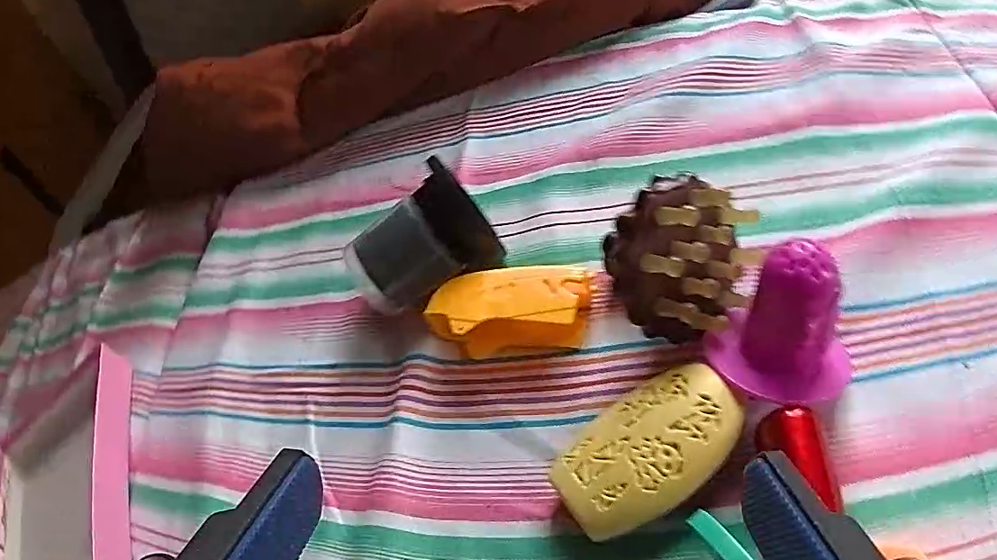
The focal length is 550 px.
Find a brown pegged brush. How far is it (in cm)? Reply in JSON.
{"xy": [677, 270], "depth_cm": 17.1}
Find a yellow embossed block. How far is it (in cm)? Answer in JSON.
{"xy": [650, 450], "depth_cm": 16.2}
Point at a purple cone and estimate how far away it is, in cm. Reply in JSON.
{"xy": [790, 324], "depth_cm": 15.9}
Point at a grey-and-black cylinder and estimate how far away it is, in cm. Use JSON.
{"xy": [421, 243], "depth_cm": 23.0}
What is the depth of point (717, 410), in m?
0.17
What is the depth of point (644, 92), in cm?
29.1
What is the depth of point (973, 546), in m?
0.12
